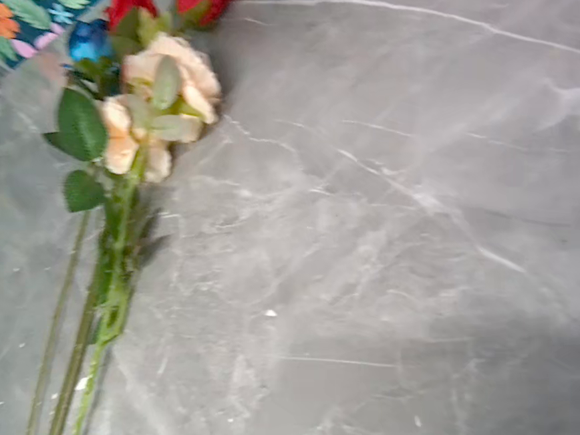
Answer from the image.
pixel x=107, y=369 camera depth: 31.6 centimetres
nearer item, pixel x=7, y=190 vs pixel x=427, y=296: Pixel x=427, y=296
pixel x=341, y=280 camera depth: 24.4 centimetres
farther one between pixel x=33, y=200 and pixel x=572, y=189: Pixel x=33, y=200
viewer distance to pixel x=570, y=400: 16.8 centimetres
